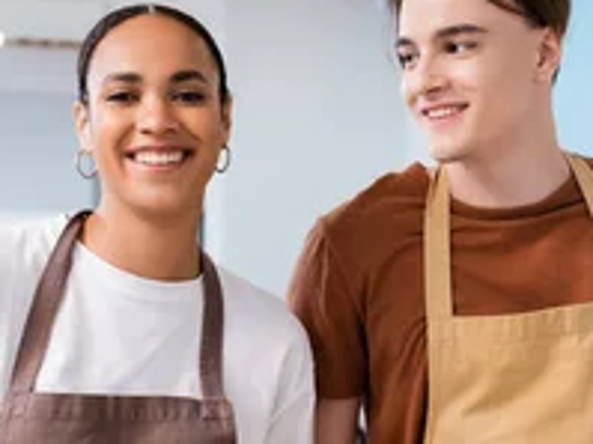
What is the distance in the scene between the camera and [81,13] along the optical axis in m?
5.59

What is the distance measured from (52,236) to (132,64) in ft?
0.57

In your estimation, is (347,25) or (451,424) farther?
(347,25)

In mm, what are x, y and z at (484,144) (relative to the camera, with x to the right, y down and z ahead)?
(168, -70, 1403)

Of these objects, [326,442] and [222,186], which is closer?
[326,442]

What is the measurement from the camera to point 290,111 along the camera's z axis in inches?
218

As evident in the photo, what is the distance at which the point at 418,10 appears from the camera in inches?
55.7

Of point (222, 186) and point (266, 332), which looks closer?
point (266, 332)

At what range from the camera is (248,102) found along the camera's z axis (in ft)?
18.1

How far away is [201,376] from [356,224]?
8.5 inches

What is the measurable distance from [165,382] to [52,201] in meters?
5.31

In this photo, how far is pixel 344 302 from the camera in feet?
4.75

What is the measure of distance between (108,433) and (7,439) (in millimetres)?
84

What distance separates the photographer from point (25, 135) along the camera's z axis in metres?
6.57

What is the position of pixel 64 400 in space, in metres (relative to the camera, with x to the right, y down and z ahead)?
(-0.19, 0.15, 1.32)

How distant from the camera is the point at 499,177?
1.45 meters

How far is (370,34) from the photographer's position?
18.5ft

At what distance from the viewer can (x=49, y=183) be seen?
658 centimetres

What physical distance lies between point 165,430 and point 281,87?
14.0 ft

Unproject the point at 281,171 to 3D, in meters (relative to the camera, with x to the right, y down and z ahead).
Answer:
(-0.05, -0.18, 5.50)

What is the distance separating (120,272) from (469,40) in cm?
37
